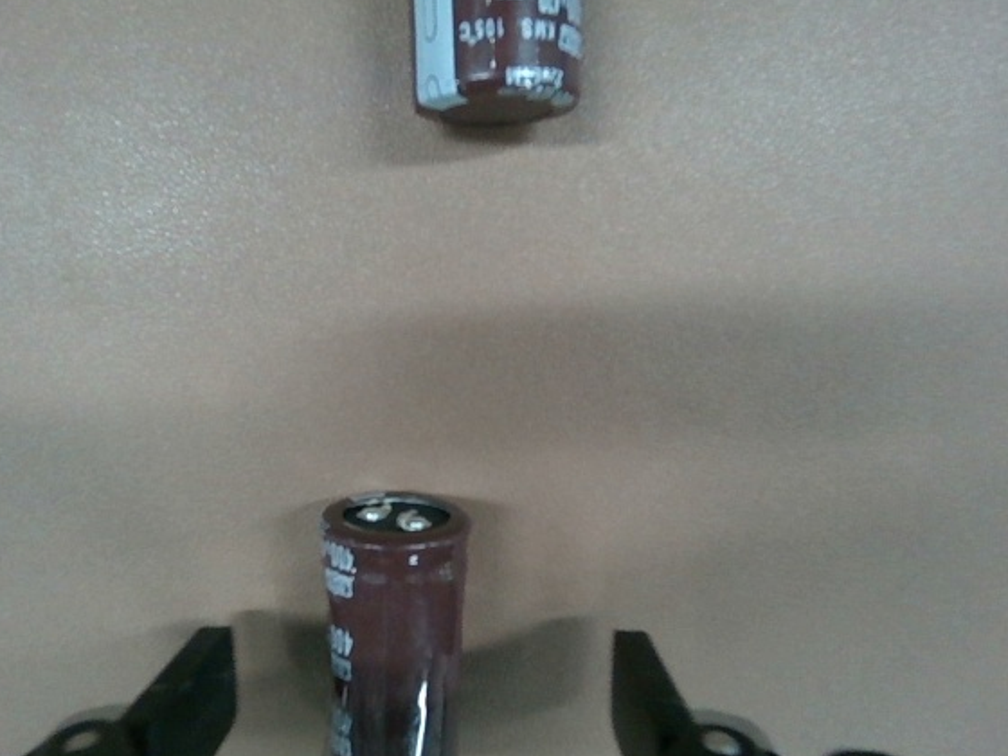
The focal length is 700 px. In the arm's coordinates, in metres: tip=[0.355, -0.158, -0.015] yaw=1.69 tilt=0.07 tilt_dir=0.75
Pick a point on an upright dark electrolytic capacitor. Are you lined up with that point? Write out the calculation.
Upright dark electrolytic capacitor: at (393, 656)
Spot straight below the gripper: (422, 674)
Gap right in the image ≈ -0.004 m
Gap up in the image ≈ 0.022 m
Image right, in the arm's axes = (cos(yaw), sin(yaw)) = (cos(1.69), sin(1.69)) = (-0.119, 0.993)
Image up, in the arm's axes = (-sin(yaw), cos(yaw)) = (-0.993, -0.119)
Move = gap right · image right + gap up · image up = -0.004 · (-0.119, 0.993) + 0.022 · (-0.993, -0.119) = (-0.021, -0.007) m
New position = tip + move = (0.355, -0.158) + (-0.021, -0.007) = (0.334, -0.165) m
Distance to move = √((-0.021)² + (-0.007)²) = 0.022 m
Lined up (within 0.02 m)? 0.022 ≥ 0.02, so no
